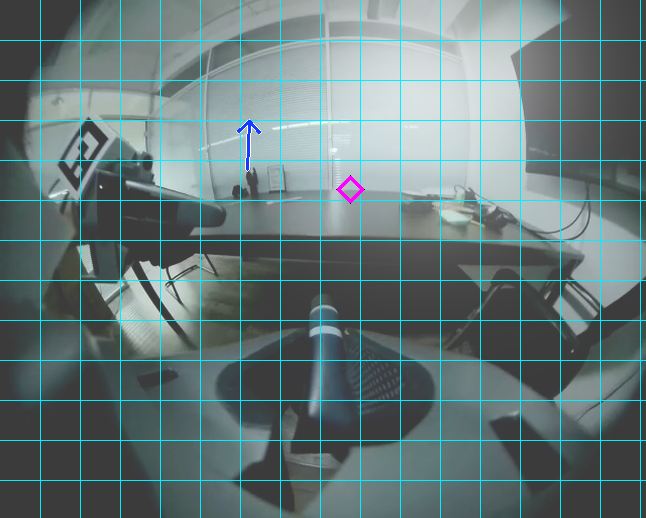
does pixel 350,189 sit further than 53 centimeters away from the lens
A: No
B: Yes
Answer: B
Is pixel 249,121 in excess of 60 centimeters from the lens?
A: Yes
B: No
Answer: A
